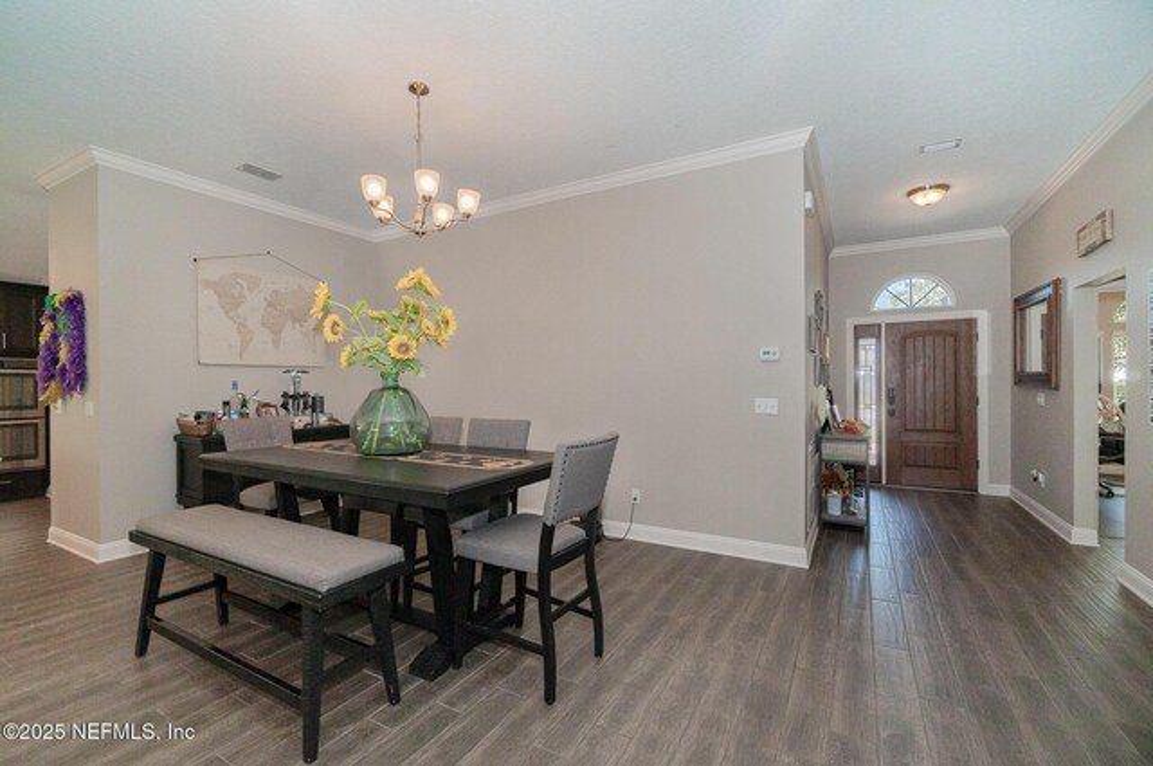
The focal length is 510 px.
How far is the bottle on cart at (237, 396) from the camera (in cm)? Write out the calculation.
Edge pixels: (236, 379), (236, 418)
Real span ≈ 32.6 cm
Apparent span = 418 - 379 = 39 px
Distance = focal length * real span / apparent span = 510 * 32.6 / 39 = 426.3 cm
